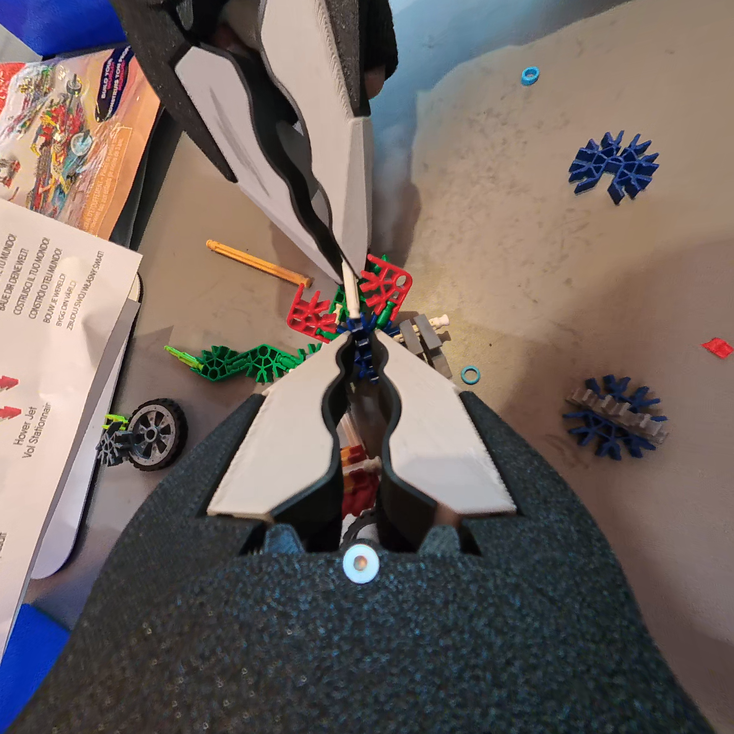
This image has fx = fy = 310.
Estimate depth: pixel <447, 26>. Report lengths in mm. 204 mm
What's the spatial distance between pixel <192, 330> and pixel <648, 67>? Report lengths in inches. 12.2 in
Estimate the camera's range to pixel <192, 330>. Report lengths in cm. 21.3 cm
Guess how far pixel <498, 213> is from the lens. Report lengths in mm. 175 mm
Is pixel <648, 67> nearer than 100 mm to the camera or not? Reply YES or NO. NO
